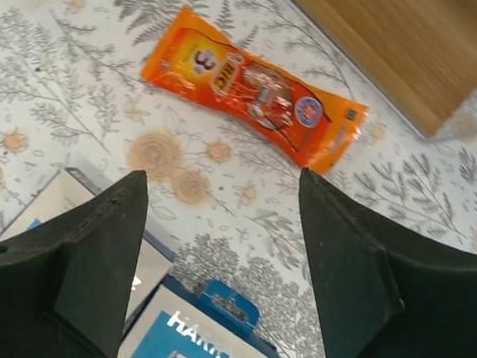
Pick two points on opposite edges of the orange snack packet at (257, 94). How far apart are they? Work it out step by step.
True span ≈ 18.2 cm
Edge pixels: (161, 40), (348, 145)
Apparent span = sqrt((348 - 161)^2 + (145 - 40)^2) = 214 px
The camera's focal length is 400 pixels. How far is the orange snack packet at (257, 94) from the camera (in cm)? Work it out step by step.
Distance from the camera = focal length * true span / apparent span = 400 * 18.2 / 214 = 34.0 cm
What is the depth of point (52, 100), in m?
0.337
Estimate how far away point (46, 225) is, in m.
0.092
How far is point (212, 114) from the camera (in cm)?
34.9
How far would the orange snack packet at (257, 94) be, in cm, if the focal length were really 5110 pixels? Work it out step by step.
Distance from the camera = focal length * true span / apparent span = 5110 * 18.2 / 214 = 434.6 cm
